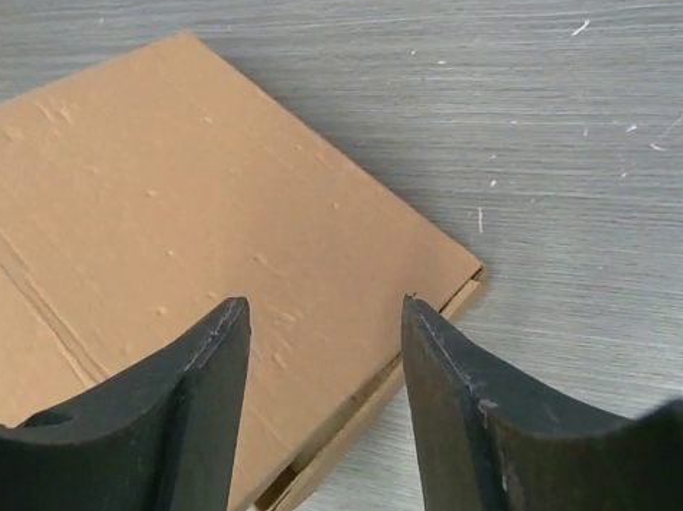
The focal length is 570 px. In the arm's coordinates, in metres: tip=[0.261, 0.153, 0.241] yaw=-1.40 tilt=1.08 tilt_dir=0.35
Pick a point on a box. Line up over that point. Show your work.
Box: pixel (65, 225)
Going straight down, the gripper lands at: (443, 326)
Error right in the image ~ -0.159 m
Error up in the image ~ 0.047 m
Image right, in the arm's axes = (cos(yaw), sin(yaw)) = (cos(-1.40), sin(-1.40)) = (0.170, -0.985)
Image up, in the arm's axes = (-sin(yaw), cos(yaw)) = (0.985, 0.170)
Move = error right * image right + error up * image up = -0.159 * (0.170, -0.985) + 0.047 * (0.985, 0.170) = (0.019, 0.165) m
Target = tip + move = (0.261, 0.153) + (0.019, 0.165) = (0.280, 0.318) m
Distance to move = sqrt(0.019**2 + 0.165**2) = 0.166 m
Already lined up (within 0.02 m)? 0.166 >= 0.02, so no
